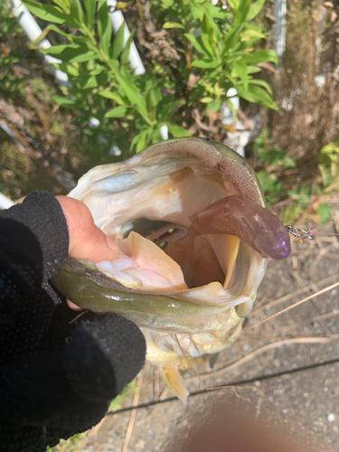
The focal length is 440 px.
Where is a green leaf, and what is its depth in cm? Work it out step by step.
Position in the image: (70, 53)
Opposite edges: (40, 51), (97, 55)
Span in pixels = √((97 - 40)² + (55 - 51)²) = 57 px
Actual span ≈ 7.0 cm
Distance = focal length × actual span / span in pixels = 440 × 7.0 / 57 = 54.0 cm
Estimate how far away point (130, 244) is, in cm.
47.9
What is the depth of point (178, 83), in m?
0.655
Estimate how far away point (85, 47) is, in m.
0.531
